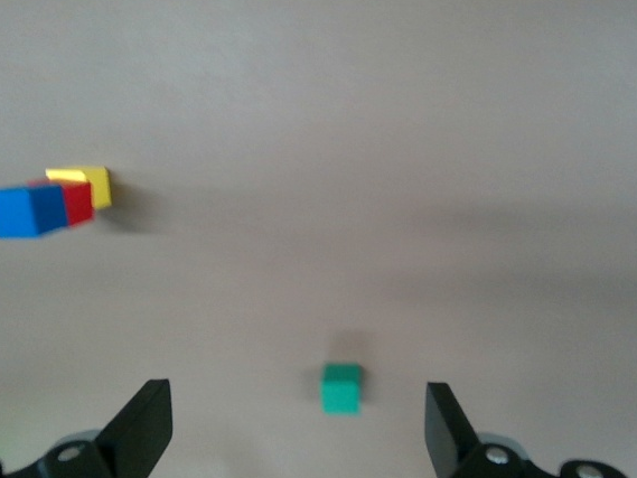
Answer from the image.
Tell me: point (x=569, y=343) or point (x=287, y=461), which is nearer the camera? point (x=569, y=343)
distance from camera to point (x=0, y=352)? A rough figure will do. 69 cm
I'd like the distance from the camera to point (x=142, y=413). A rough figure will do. 13 cm
